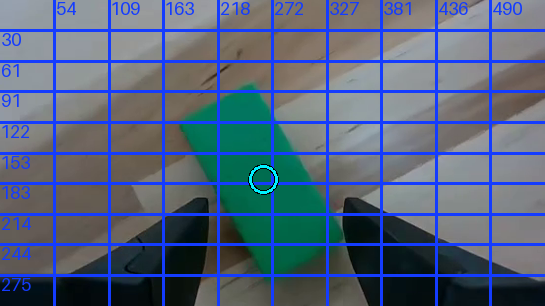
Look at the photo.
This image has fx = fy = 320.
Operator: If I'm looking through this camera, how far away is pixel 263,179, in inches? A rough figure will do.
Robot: About 4 inches.
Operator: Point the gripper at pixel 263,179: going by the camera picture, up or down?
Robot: Up.
